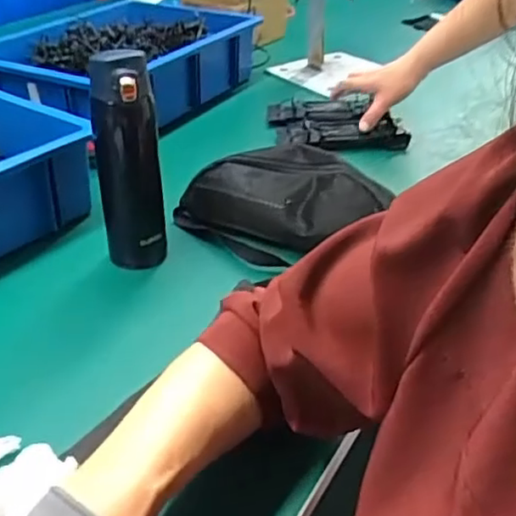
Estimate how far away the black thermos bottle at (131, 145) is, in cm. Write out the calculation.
Edges: (115, 49), (141, 268)
Physical span ≈ 23.0 cm
Span in pixels = √((141 - 115)² + (268 - 49)²) = 221 px
Focal length ≈ 650 px
Depth = focal length × physical span / span in pixels = 650 × 23.0 / 221 = 67.6 cm
